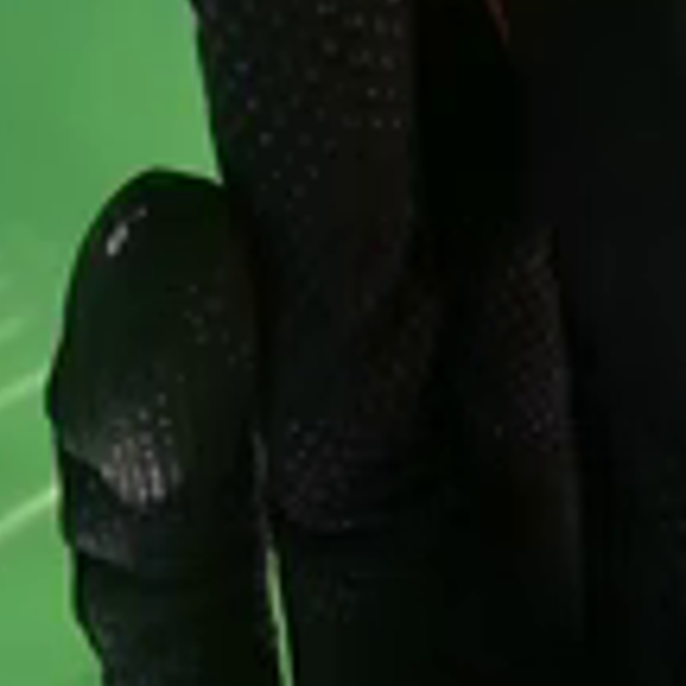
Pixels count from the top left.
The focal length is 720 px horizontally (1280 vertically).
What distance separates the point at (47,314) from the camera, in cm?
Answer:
Roughly 44.8 centimeters
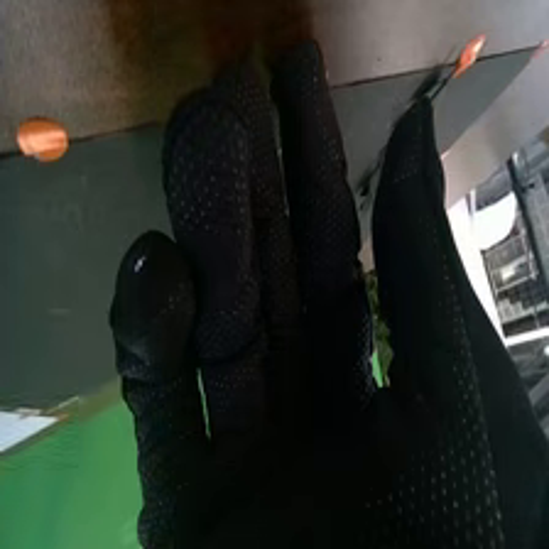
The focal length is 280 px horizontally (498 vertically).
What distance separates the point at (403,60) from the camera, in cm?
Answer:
Roughly 14.2 centimeters
